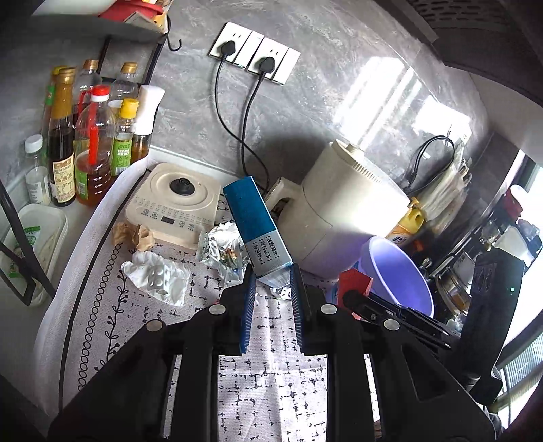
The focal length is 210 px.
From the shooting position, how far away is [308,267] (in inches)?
17.12

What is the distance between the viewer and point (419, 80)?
1.229 ft

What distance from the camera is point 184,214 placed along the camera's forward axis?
36.9 centimetres

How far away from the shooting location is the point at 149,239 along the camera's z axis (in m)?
0.268

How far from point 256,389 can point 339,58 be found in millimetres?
639

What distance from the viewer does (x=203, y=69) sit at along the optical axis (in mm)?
348

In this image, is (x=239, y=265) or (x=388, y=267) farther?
(x=388, y=267)

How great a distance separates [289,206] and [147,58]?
477 millimetres

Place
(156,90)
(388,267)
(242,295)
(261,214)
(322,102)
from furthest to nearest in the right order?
1. (322,102)
2. (388,267)
3. (156,90)
4. (261,214)
5. (242,295)

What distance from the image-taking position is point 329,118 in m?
0.455

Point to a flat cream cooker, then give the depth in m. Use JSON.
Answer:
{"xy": [173, 204], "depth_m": 0.375}

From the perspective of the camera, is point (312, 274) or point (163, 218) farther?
point (312, 274)

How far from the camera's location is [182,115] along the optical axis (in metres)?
0.410

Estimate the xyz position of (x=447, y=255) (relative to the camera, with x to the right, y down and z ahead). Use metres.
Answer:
(0.719, 0.151, 0.614)

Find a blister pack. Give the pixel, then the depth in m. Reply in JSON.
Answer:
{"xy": [156, 275], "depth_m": 0.260}

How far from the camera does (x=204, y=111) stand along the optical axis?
41.2 cm

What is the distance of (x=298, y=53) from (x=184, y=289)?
0.497 meters

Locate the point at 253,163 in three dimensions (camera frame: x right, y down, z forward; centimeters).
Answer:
(-4.4, -13.7, 51.3)

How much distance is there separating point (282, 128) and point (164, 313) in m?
0.446
